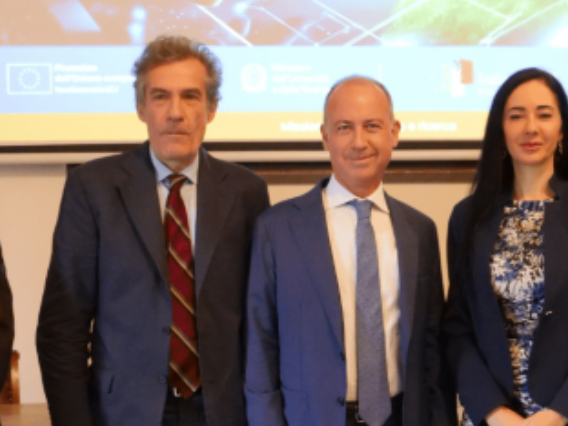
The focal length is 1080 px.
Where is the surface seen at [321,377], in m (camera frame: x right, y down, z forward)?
(0.08, 0.36, 2.30)

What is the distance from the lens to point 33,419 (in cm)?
379

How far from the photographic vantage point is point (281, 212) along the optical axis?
2389mm

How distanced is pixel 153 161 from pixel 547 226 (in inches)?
35.3

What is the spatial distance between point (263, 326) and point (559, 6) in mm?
3707

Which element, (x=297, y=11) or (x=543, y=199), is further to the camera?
(x=297, y=11)

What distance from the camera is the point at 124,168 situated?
8.08ft

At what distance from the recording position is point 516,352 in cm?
237

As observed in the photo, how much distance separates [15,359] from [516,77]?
280 centimetres

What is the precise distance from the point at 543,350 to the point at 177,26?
11.3 ft

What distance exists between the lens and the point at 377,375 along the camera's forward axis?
7.59 ft

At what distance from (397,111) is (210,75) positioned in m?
2.93

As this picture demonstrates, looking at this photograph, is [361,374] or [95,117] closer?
[361,374]

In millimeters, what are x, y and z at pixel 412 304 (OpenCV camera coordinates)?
(284, 204, 2372)

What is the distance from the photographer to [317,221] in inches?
93.6

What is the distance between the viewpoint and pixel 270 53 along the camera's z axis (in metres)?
5.39

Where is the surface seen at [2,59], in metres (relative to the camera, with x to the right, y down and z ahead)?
(-1.35, -0.73, 5.33)

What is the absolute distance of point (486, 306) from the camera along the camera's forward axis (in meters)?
2.39

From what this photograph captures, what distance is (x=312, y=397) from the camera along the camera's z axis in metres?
2.30

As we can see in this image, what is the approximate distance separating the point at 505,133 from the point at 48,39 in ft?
11.1

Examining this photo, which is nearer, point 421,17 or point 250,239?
point 250,239
